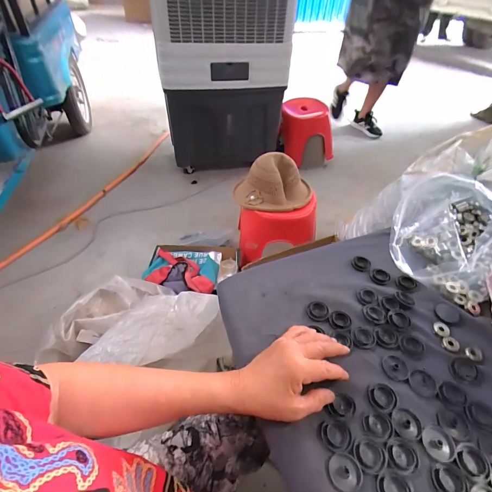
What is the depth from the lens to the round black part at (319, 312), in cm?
46.1
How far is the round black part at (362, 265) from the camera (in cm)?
53.9
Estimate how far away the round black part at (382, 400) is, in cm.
37.0
